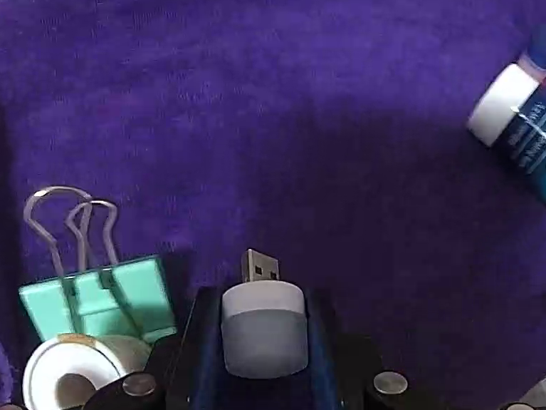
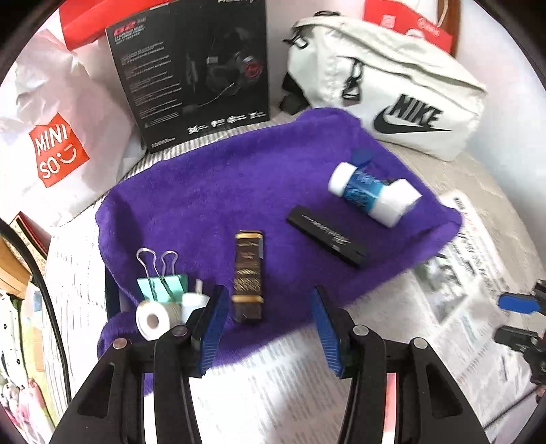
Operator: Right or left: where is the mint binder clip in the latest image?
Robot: left
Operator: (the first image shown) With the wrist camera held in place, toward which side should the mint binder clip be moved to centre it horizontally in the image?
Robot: right
